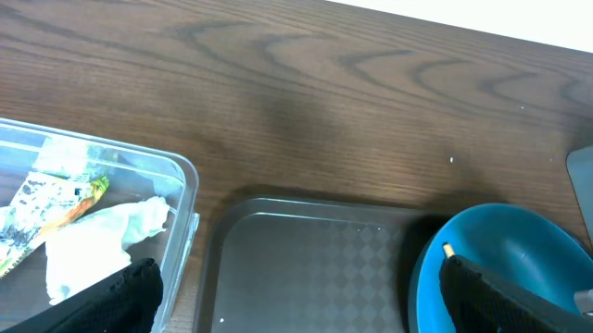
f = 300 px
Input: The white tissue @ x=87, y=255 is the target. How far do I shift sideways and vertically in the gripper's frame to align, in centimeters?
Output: Left by 16.1 centimeters; down by 8.9 centimeters
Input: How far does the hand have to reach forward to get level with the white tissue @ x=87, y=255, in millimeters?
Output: Approximately 103 millimeters
